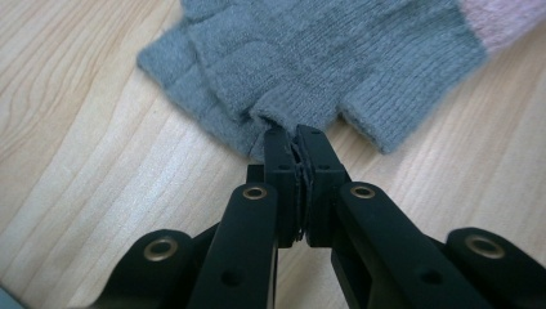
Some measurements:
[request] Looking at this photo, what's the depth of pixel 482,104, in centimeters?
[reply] 12.8 cm
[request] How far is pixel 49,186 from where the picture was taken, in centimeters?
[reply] 11.8 cm
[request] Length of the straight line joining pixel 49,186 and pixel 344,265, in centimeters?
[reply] 12.3 cm
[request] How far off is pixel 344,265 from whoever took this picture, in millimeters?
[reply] 75 mm
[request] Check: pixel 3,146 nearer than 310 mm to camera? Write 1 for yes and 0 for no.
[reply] 1
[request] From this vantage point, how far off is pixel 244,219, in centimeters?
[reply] 6.7 cm
